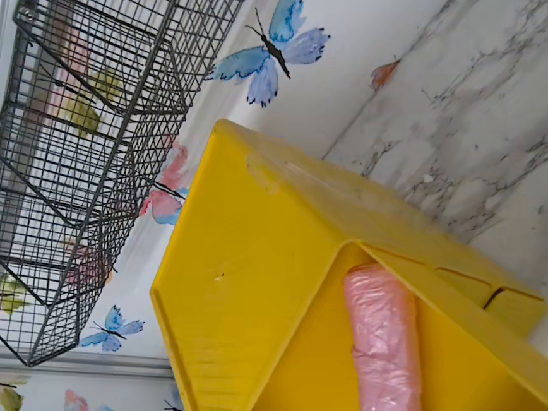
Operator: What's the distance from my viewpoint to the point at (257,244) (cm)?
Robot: About 29.0 centimeters
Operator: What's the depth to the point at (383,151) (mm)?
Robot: About 532 millimeters
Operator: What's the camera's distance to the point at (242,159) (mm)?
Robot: About 329 millimeters
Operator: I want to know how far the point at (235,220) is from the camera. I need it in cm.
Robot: About 31.9 centimeters
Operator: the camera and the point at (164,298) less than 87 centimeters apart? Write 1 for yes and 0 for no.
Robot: 1
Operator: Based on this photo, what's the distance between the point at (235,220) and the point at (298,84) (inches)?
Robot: About 10.3 inches
